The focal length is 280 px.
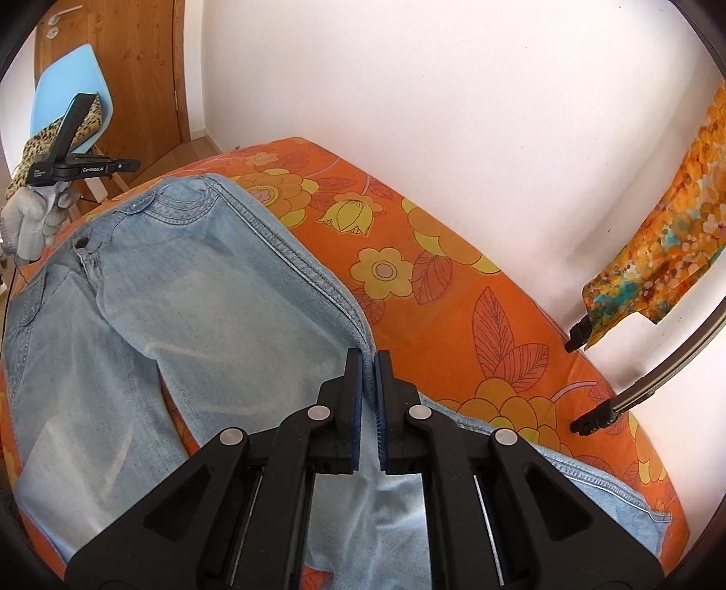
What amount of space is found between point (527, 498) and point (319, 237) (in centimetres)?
29.2

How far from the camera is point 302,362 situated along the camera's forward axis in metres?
0.18

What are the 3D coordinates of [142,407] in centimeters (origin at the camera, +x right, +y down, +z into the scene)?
(-16.1, 8.7, 14.1)

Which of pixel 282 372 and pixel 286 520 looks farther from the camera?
pixel 282 372

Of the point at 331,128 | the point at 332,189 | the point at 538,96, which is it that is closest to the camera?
the point at 538,96

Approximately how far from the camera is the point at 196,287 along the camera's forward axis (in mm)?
218

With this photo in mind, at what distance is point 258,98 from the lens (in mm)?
596

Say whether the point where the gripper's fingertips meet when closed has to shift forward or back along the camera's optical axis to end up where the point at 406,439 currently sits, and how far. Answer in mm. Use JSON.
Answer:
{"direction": "back", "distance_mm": 59}

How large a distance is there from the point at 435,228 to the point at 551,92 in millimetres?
218

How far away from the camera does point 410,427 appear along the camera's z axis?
0.241 feet

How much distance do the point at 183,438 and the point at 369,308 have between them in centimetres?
18.8

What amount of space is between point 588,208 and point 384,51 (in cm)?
30.9

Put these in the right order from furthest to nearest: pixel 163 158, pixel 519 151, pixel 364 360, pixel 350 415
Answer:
pixel 163 158
pixel 519 151
pixel 364 360
pixel 350 415

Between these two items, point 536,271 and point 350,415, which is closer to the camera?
point 350,415

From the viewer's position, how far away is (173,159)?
43.56 inches

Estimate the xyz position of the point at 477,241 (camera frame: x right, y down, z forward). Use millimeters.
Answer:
(137, -57, 316)

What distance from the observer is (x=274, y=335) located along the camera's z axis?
19.7 centimetres

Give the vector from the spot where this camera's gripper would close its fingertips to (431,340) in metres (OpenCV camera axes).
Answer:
(0.057, 0.008, 0.104)

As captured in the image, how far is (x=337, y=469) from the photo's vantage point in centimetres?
6.4

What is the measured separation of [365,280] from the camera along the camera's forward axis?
26.8 centimetres

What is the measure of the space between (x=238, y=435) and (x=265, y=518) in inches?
1.17

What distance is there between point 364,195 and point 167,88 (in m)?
1.50

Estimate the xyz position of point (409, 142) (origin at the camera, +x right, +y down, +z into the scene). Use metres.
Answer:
(0.058, -0.189, 0.327)

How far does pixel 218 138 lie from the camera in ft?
3.53

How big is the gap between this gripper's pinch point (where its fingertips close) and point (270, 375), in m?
0.08

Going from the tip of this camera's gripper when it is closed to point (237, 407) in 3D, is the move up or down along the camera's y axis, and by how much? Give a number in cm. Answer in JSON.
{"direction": "down", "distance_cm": 4.0}

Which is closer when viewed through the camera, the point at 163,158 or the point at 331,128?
the point at 331,128
